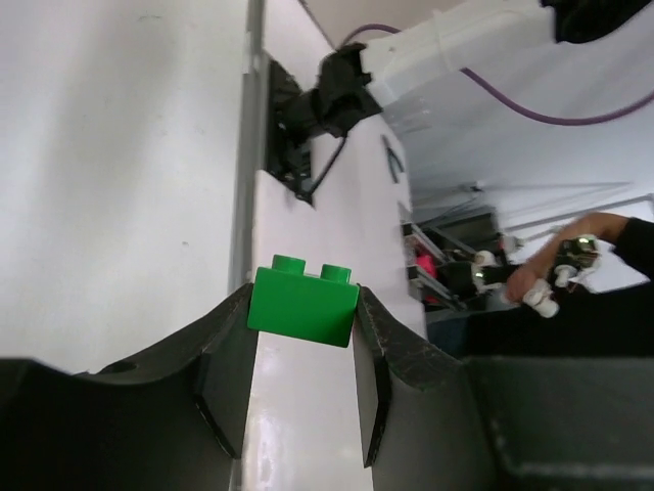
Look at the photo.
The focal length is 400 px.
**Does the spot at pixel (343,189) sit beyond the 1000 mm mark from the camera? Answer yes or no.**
No.

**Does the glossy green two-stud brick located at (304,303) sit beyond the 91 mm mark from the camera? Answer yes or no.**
Yes.

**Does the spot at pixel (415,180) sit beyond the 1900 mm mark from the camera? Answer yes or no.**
Yes.

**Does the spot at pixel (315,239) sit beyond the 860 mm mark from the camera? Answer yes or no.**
No.

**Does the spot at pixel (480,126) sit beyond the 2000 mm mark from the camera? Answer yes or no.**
No.

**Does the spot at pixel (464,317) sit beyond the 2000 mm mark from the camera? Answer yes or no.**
No.

